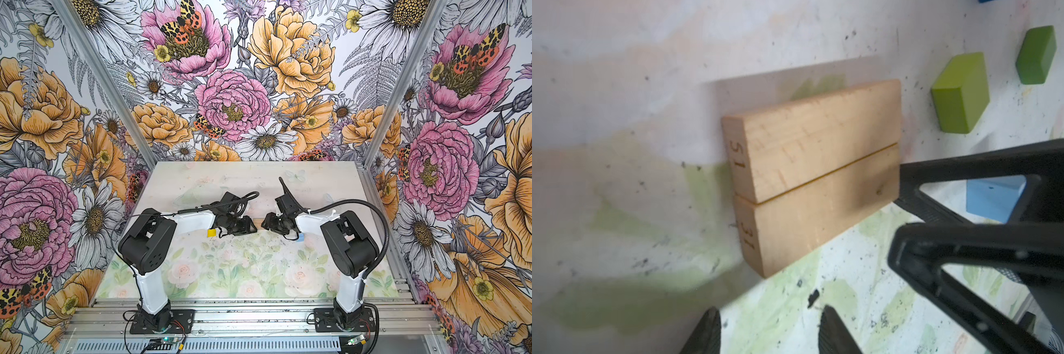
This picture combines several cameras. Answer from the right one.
How far away does the darker green cube seen at <1034, 56> sit from the point where this was shot? I need it in centimeters.
about 21.0 cm
In the real world, how wide is the darker green cube seen at <1034, 56>? I need it in centimeters.
about 2.6 cm
